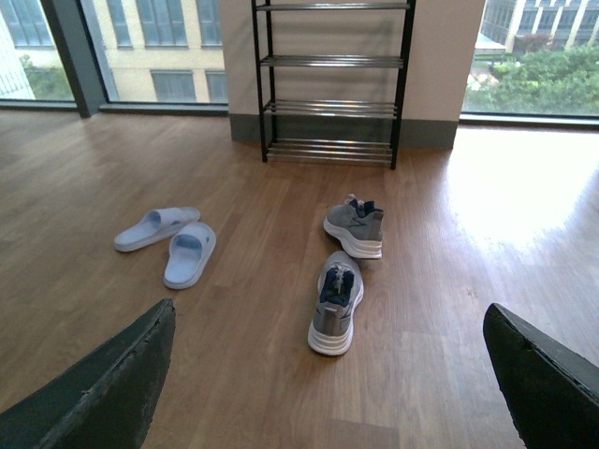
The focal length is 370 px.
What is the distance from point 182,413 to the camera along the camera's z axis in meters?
0.615

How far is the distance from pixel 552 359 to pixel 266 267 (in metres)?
0.860

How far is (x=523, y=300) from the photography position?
81.3 cm

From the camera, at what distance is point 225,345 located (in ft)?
2.388

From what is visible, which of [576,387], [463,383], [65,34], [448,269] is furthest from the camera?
[65,34]

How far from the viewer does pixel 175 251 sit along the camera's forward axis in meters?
0.945

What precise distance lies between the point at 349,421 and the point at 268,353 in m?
0.195

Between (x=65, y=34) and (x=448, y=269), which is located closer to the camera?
(x=448, y=269)

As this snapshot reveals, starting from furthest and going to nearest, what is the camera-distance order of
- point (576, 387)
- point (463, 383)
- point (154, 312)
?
1. point (463, 383)
2. point (154, 312)
3. point (576, 387)

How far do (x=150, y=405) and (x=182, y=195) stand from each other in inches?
48.16

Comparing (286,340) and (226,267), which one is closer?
(286,340)

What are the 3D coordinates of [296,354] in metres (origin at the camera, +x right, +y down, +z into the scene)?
(-0.007, 0.239, 0.710)

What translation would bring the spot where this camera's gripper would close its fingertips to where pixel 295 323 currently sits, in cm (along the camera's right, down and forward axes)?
(-1.7, 17.3, 67.2)

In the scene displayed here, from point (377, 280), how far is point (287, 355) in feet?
0.972

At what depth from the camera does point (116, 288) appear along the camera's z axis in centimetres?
86.2

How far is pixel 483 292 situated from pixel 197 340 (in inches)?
24.76

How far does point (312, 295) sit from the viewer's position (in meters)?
0.838

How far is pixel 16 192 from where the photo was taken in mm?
1261

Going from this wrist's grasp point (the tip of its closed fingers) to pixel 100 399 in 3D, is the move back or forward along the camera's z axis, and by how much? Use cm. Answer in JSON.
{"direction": "back", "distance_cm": 3.3}

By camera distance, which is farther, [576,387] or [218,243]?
[218,243]

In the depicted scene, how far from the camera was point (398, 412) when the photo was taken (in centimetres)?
61.1

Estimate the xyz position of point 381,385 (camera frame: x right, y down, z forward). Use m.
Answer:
(0.143, 0.275, 0.650)

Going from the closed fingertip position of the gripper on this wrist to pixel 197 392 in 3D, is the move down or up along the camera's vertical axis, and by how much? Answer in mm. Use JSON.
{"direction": "down", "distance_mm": 263}

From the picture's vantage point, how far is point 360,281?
2.765 ft

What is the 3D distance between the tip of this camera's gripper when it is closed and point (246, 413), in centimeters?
59.5

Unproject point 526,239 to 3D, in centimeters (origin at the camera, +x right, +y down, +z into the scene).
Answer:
(61.9, 3.0, 101.0)

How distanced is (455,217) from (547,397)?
1.117 meters
